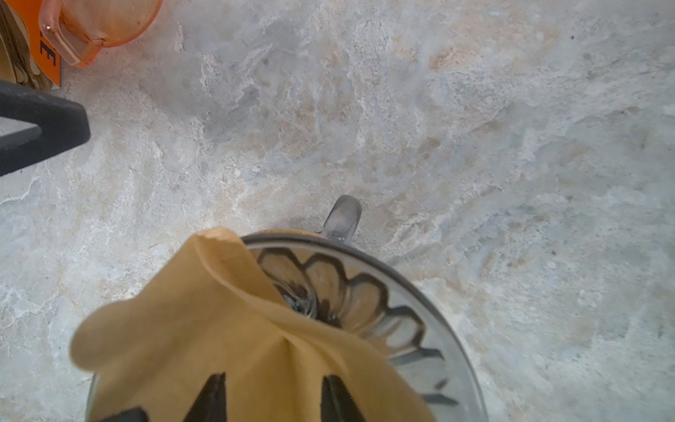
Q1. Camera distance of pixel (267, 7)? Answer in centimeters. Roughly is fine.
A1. About 27 cm

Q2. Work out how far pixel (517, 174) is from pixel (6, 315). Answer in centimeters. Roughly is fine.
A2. About 44 cm

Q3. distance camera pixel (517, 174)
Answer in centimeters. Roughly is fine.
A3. About 27 cm

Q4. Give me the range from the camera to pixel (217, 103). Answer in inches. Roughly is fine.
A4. About 10 in

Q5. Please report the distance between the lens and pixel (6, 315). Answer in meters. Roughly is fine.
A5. About 0.25 m

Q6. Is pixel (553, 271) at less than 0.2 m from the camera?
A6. No

